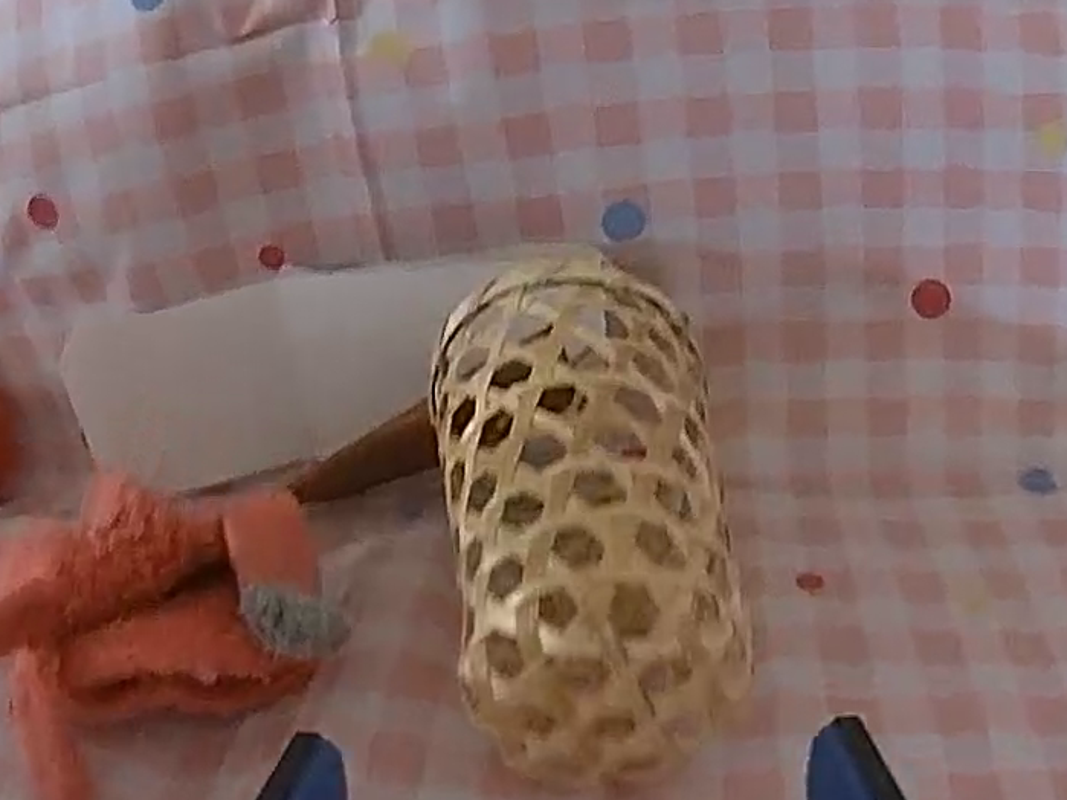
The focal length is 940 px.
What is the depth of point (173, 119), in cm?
28.5
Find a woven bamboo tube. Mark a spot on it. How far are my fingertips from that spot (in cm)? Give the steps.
Where the fingertips would meet: at (577, 780), depth: about 12.9 cm
Woven bamboo tube: at (583, 530), depth: about 20.7 cm
Ahead = object depth - fingertip depth = 20.7 - 12.9 = 7.8 cm
Right of the fingertips: about 0.2 cm
Down from the fingertips: about -3.4 cm
Distance = sqrt(ahead^2 + right^2 + down^2) = sqrt(7.8^2 + 0.2^2 + (-3.4)^2) = 8.5 cm
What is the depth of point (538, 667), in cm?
19.9
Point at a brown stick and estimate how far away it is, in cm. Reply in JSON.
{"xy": [370, 461], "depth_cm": 33.8}
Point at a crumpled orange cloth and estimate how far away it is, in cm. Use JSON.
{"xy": [133, 599], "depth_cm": 24.3}
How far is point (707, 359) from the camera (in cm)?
34.4
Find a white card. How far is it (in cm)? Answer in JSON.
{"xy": [255, 385], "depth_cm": 34.3}
